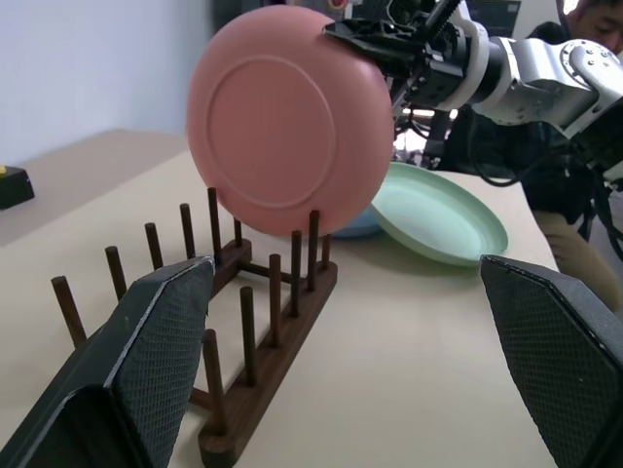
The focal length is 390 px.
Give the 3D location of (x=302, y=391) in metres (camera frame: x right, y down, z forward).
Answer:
(-0.007, 0.108, 0.267)

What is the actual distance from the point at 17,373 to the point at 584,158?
483mm

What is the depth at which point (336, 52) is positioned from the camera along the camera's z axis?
26.9 cm

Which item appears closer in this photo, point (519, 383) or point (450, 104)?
point (519, 383)

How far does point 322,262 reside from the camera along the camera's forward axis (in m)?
0.37

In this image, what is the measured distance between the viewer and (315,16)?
0.910 ft

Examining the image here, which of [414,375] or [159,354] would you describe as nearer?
[159,354]

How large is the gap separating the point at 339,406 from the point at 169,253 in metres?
0.25

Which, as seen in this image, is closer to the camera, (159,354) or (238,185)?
(159,354)

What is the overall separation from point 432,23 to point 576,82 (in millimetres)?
132

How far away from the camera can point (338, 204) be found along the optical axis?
308 millimetres

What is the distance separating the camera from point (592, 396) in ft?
0.20

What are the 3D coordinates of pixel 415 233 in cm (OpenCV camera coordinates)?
(12.2, -0.4, 45.5)

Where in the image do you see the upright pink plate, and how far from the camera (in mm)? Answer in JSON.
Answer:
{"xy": [286, 137], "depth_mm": 297}

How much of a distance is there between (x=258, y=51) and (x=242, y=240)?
0.636 feet

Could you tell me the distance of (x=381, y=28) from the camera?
273 millimetres

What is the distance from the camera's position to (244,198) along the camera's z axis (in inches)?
13.36

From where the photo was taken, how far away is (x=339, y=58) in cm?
26.8
